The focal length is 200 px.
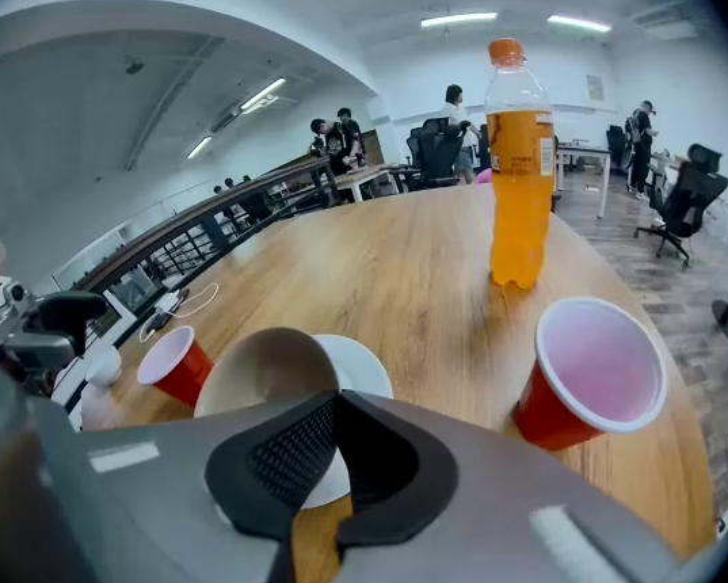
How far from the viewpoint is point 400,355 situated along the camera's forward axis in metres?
0.19

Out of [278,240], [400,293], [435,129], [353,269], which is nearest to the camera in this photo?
[400,293]

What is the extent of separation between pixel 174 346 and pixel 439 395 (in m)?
0.27

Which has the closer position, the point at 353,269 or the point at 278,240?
the point at 353,269

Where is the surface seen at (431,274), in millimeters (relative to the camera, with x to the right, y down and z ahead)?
(95, -24, 284)

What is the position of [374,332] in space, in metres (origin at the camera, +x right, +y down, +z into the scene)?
(0.012, 0.046, 0.224)

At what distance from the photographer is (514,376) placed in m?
0.14

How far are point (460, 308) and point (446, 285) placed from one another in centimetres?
4.5

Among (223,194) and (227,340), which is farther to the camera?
(223,194)

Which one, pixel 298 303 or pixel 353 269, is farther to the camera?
pixel 353 269

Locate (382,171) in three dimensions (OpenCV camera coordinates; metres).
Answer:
(0.216, -1.247, 1.975)

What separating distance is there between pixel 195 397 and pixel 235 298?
274 mm

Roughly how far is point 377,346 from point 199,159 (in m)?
7.27

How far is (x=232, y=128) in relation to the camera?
410.7 cm

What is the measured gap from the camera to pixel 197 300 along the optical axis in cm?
44.1

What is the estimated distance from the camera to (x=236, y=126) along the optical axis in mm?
4097

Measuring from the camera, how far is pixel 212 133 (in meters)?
3.72

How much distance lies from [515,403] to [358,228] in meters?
0.48

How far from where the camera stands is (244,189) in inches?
34.67

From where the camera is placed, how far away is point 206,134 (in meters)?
3.74

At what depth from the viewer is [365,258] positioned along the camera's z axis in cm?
37.3

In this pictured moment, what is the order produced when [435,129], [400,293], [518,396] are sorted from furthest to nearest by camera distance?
1. [435,129]
2. [400,293]
3. [518,396]

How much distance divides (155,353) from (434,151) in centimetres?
233.4
